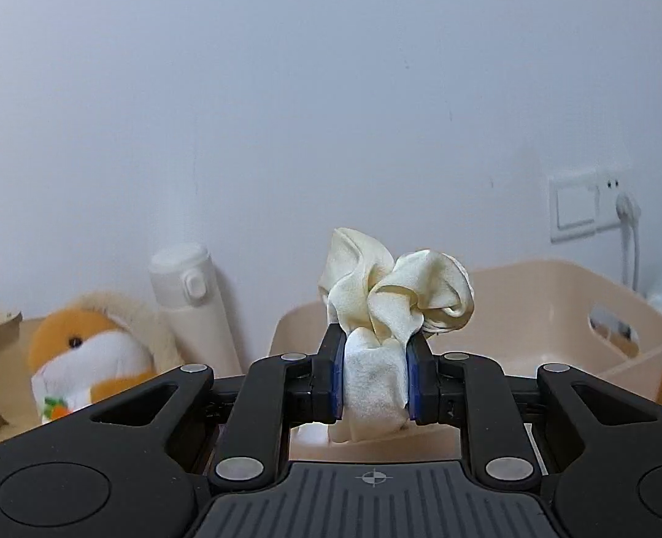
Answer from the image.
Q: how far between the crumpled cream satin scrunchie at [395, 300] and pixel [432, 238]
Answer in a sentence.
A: The 3D distance between the crumpled cream satin scrunchie at [395, 300] and pixel [432, 238] comes to 0.402m.
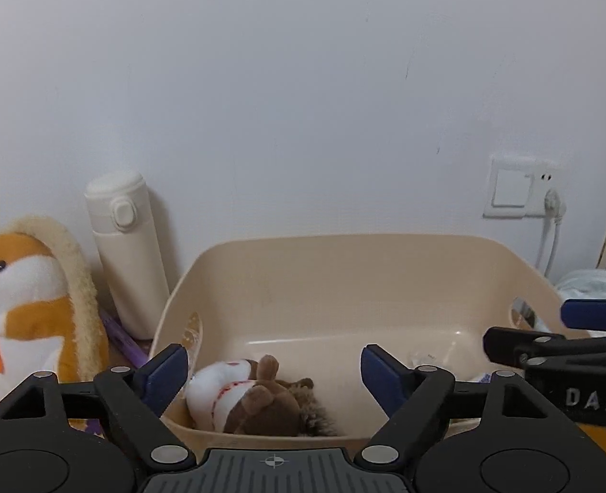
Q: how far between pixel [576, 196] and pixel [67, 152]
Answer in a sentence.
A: The 3D distance between pixel [576, 196] and pixel [67, 152] comes to 0.746m.
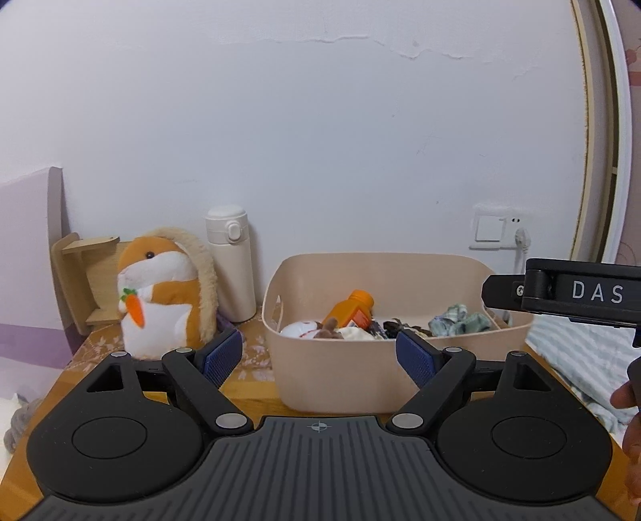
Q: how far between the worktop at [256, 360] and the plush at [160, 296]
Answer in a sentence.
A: The 3D distance between the worktop at [256, 360] and the plush at [160, 296] comes to 0.155m.
